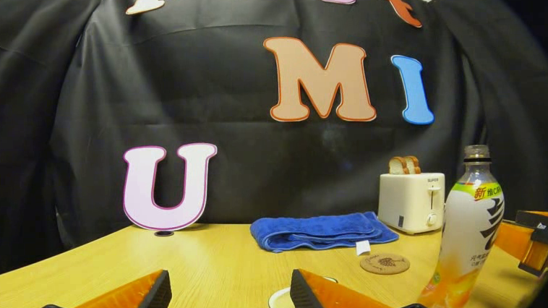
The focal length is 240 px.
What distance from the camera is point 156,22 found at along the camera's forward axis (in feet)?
2.215

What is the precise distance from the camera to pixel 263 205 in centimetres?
65.8

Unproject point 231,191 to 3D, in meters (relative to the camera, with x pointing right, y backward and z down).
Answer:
(-0.122, -0.655, 0.123)

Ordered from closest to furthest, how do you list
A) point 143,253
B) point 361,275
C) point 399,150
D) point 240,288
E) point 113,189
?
1. point 240,288
2. point 361,275
3. point 143,253
4. point 113,189
5. point 399,150

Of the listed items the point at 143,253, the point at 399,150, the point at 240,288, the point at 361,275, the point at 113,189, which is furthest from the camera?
the point at 399,150

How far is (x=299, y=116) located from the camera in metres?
0.664

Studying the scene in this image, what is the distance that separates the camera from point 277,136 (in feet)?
2.202

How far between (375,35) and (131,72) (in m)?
0.897

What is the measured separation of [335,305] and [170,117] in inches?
27.66

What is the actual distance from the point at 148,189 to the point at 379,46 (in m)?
0.960

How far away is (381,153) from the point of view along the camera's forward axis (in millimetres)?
676

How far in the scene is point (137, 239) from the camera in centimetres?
44.4

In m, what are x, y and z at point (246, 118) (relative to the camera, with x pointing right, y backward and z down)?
(-0.079, -0.670, -0.118)

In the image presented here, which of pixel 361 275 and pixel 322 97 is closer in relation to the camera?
pixel 361 275

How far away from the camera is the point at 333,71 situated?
2.232 feet

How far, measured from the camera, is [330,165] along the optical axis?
66.8cm

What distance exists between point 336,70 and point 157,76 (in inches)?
22.94

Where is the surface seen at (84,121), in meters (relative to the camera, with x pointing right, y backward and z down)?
(-0.556, -0.518, -0.129)

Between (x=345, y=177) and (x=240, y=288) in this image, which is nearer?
(x=240, y=288)

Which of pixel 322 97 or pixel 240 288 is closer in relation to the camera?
pixel 240 288

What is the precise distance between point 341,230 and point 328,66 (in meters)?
0.545

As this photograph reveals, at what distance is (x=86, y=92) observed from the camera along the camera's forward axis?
52.8 cm

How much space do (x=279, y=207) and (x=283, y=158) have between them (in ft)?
0.526
